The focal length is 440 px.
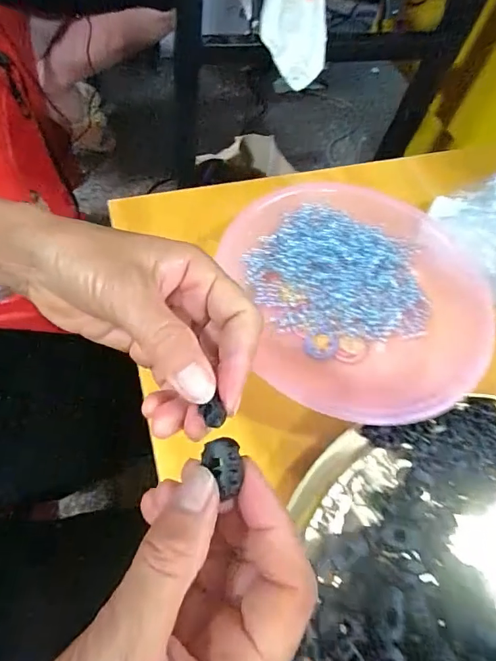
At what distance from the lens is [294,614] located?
0.157 m

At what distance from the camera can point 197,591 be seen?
0.187m

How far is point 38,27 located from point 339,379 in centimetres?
91.7

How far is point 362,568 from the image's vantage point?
0.255 m

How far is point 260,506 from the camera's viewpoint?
0.170 m

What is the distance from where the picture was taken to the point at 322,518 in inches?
10.62

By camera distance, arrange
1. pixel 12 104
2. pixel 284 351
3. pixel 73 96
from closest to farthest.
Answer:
pixel 284 351, pixel 12 104, pixel 73 96

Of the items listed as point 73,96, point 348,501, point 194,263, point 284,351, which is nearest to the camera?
point 194,263

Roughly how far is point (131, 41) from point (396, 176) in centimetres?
60.3

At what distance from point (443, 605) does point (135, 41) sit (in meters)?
0.888

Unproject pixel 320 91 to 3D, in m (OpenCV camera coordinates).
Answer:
(0.192, -0.640, 1.099)

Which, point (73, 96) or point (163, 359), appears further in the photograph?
point (73, 96)

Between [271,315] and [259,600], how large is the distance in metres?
0.192

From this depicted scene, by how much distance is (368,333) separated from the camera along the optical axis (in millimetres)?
325

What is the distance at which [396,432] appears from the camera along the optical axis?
0.293 meters

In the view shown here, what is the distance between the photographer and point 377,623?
24.1 centimetres

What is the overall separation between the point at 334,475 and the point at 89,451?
0.247m

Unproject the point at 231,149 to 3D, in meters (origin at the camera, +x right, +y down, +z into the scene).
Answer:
(-0.033, -0.368, 0.836)

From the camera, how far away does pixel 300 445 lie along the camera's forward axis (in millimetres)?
293

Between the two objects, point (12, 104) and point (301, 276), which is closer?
point (301, 276)

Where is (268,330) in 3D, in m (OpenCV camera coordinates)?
(0.014, -0.003, 0.316)

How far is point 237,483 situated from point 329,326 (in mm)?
175

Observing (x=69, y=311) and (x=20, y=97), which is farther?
(x=20, y=97)
